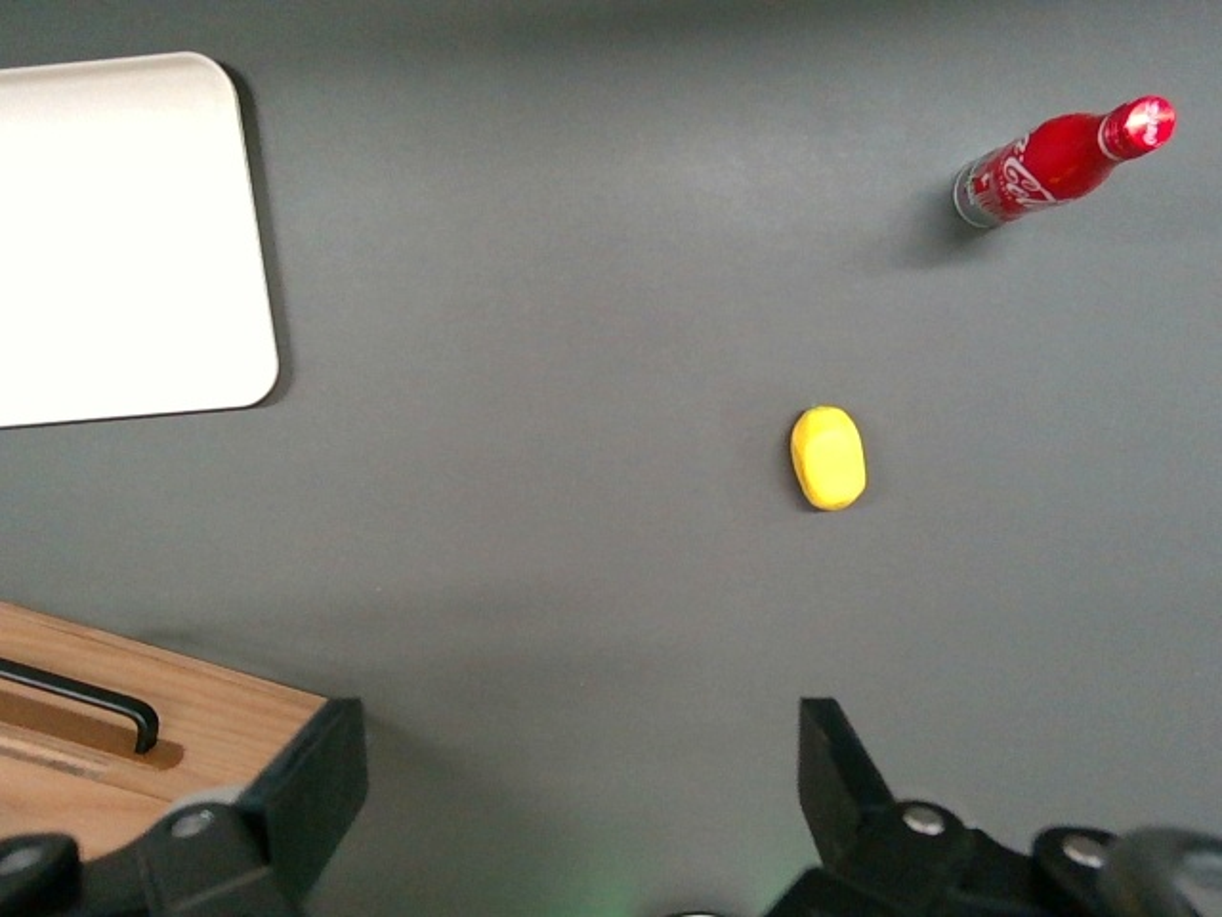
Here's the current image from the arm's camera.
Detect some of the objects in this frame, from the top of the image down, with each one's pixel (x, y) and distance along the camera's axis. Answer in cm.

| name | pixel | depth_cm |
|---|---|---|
| red bottle | [1066, 157] | 42.4 |
| white tray | [132, 281] | 57.6 |
| yellow oval object | [827, 455] | 55.1 |
| wooden drawer box | [69, 767] | 48.1 |

